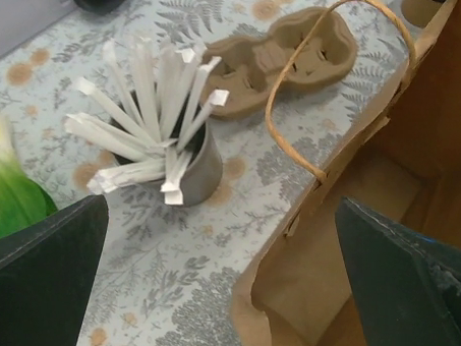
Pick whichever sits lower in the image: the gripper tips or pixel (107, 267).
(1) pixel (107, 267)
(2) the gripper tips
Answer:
1
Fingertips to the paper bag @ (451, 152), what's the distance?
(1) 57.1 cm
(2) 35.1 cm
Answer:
2
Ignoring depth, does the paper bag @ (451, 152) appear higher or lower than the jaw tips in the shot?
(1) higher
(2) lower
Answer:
1
